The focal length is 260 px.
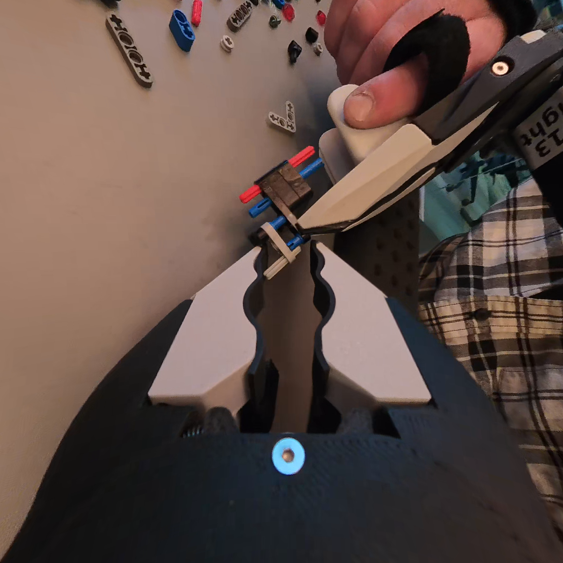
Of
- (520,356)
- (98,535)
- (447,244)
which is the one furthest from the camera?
(447,244)

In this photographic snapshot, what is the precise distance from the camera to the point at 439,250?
31.6cm

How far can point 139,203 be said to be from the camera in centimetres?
11.9

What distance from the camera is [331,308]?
90 mm

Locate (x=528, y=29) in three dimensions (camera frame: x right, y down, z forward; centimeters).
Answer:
(12.1, -12.4, 12.2)

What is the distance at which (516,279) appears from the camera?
0.225 m

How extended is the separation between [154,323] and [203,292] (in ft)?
0.114

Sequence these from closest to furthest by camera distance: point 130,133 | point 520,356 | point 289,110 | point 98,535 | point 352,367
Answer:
point 98,535 → point 352,367 → point 130,133 → point 289,110 → point 520,356

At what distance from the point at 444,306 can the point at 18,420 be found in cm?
26.9

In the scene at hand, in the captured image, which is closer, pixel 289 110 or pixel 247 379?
pixel 247 379

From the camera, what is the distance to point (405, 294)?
21.1 centimetres

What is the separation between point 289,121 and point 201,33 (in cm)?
6.8

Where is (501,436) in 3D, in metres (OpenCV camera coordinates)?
(0.046, 0.033, 0.055)

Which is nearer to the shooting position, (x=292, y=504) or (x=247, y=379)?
(x=292, y=504)

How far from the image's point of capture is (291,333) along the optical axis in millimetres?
160

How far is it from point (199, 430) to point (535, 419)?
0.823 feet

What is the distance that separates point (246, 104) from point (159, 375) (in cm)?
16.5

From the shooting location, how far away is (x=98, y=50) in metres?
0.116

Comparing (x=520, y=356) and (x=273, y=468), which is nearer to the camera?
(x=273, y=468)

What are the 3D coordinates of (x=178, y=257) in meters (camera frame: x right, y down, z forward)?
(-0.048, -0.012, 0.126)

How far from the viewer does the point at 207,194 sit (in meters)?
0.139

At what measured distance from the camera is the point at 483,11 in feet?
0.385

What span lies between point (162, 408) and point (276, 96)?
199 millimetres
